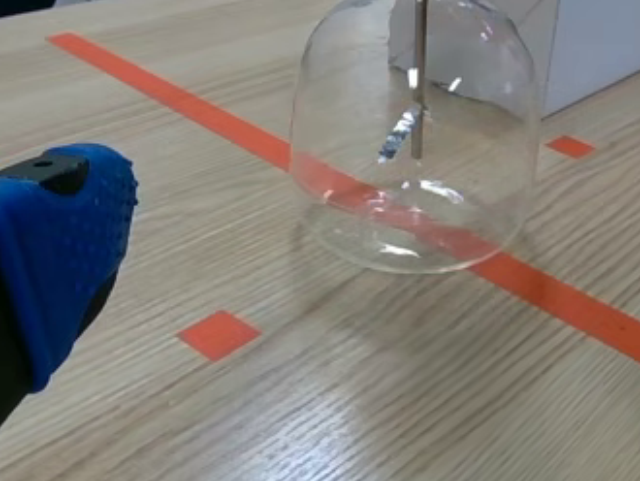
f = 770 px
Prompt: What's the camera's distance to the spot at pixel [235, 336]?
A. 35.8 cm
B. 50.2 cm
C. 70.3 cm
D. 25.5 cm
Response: D

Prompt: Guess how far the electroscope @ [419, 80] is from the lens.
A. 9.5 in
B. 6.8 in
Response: A

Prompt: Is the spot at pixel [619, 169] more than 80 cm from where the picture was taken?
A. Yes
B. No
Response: B

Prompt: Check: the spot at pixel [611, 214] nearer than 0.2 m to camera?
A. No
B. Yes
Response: A

